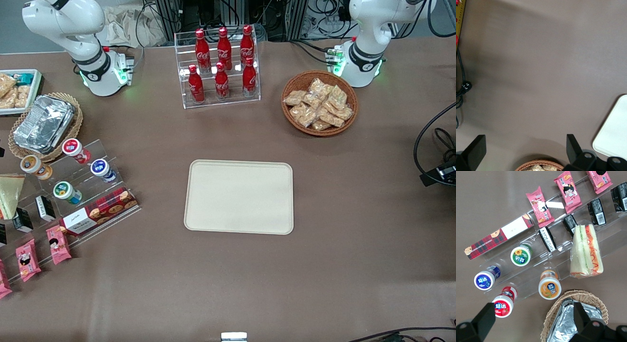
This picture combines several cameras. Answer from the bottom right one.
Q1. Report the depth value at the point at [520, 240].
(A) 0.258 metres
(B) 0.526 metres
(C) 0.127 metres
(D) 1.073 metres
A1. (B) 0.526 metres

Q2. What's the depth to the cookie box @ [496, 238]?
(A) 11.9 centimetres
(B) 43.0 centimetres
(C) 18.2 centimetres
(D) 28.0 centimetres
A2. (B) 43.0 centimetres

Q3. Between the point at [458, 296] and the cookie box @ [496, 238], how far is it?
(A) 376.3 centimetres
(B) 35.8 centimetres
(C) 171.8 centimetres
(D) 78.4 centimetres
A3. (B) 35.8 centimetres

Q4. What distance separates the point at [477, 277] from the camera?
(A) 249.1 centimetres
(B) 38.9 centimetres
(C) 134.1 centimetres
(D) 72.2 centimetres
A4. (B) 38.9 centimetres

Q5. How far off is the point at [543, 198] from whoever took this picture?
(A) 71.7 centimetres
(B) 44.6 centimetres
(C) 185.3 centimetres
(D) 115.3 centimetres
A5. (B) 44.6 centimetres

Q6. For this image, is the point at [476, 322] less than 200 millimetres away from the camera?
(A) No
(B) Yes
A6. (B) Yes

